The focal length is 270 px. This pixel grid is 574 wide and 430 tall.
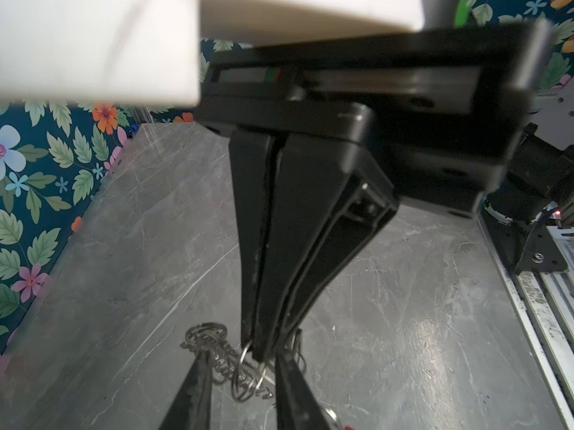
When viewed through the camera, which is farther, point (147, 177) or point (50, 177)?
point (147, 177)

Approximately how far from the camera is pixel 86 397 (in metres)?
0.330

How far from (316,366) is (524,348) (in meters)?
0.254

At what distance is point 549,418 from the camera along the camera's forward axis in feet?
1.142

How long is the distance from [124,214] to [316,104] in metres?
0.540

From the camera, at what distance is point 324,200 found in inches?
3.11

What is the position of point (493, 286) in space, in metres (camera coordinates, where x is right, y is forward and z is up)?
(0.283, 0.432, -0.093)

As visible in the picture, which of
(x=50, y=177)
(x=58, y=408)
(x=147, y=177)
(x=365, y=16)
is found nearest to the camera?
(x=365, y=16)

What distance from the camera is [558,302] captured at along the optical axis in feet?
1.375

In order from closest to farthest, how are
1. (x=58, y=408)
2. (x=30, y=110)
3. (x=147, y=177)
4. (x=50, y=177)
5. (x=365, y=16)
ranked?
1. (x=365, y=16)
2. (x=58, y=408)
3. (x=30, y=110)
4. (x=50, y=177)
5. (x=147, y=177)

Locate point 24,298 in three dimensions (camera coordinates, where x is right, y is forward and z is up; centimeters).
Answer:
(-44.7, 40.0, -13.3)

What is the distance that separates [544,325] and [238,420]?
0.401 metres

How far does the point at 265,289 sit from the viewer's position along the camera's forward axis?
3.76 inches

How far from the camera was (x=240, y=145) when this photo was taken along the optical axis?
0.093 meters

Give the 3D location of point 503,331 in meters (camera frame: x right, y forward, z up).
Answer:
(0.271, 0.398, -0.139)

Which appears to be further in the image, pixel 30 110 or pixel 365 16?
pixel 30 110

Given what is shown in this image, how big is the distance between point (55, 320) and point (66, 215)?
19.9 centimetres

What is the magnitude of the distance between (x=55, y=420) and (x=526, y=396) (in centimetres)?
57.3

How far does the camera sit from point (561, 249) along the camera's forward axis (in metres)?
0.451

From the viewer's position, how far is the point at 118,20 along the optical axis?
0.032 meters

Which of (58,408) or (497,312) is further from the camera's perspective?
(497,312)

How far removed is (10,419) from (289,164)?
51.0 cm

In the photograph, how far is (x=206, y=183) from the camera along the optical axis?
54.5 centimetres
